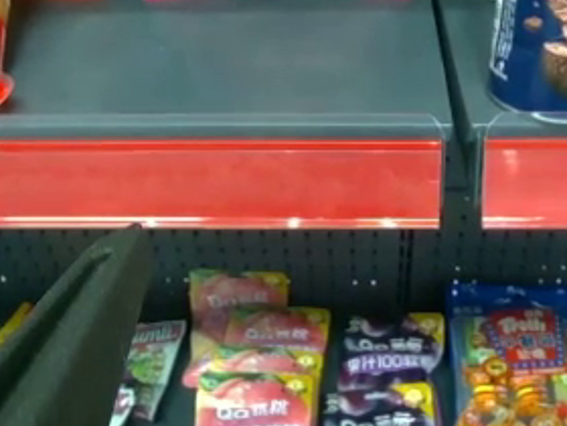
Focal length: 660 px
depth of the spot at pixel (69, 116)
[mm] approximately 326 mm
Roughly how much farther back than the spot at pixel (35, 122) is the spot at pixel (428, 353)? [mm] approximately 341 mm
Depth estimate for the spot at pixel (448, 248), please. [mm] approximately 719 mm
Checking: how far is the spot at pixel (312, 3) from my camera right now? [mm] approximately 426 mm
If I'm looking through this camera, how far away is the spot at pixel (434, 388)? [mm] approximately 646 mm
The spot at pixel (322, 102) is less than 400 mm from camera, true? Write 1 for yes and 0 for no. 1
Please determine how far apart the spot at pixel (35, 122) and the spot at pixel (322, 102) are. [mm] approximately 132 mm
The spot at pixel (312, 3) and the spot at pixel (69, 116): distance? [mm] approximately 175 mm
